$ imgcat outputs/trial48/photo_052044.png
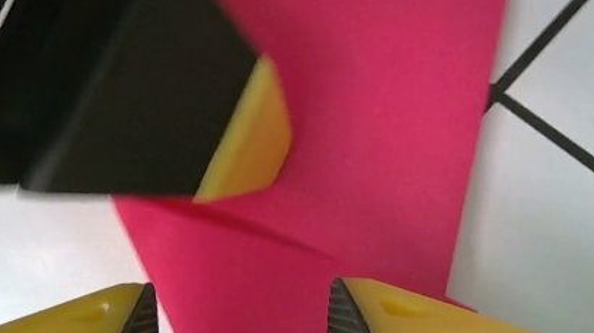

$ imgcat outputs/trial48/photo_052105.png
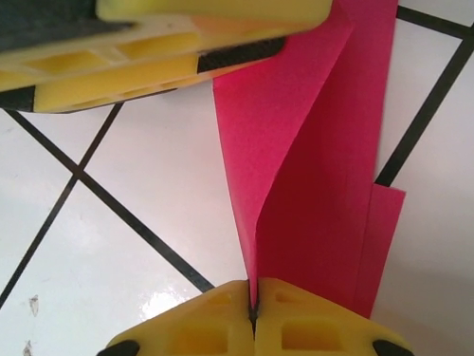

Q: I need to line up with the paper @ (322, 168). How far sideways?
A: right: 0.8 inches
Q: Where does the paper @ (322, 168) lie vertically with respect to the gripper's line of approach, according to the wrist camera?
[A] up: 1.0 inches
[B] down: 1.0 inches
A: A
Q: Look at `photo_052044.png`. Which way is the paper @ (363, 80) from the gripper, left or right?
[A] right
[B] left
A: A
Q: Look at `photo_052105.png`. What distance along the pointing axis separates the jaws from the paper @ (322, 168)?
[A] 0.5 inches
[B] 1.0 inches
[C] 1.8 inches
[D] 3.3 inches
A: B
